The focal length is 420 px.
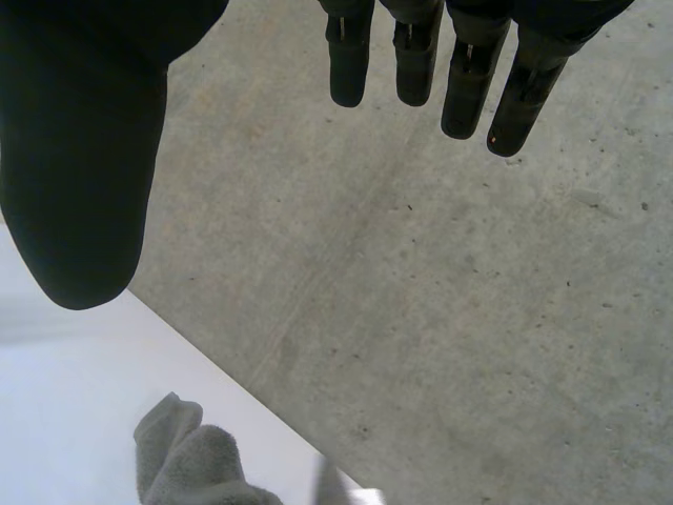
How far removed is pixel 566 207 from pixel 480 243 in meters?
0.14

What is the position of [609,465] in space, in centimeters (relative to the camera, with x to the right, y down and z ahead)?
(38.7, 30.3, 57.4)

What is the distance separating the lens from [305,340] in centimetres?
72.3

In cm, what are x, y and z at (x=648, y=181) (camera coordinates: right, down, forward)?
(45.8, -9.8, 59.6)

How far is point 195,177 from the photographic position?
2.708 ft

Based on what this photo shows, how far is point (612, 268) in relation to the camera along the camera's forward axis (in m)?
0.60

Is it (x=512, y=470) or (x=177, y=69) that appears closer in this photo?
(x=512, y=470)

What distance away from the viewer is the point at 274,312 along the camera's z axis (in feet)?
2.45

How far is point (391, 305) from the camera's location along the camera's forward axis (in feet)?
2.25

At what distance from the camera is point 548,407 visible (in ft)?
1.98

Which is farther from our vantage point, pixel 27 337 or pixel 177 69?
pixel 177 69

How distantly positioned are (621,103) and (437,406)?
21.23 inches

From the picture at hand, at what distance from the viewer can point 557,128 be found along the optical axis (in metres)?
0.64

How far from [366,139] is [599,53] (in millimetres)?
382

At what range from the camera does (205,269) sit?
79.6 cm

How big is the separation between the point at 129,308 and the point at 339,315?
402mm

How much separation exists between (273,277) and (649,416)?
1.976 ft

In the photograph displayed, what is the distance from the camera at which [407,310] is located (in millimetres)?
677

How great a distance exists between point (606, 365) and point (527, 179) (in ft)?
0.97

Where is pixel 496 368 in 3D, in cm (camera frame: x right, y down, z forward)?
(25.0, 18.2, 62.9)

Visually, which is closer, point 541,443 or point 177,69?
point 541,443
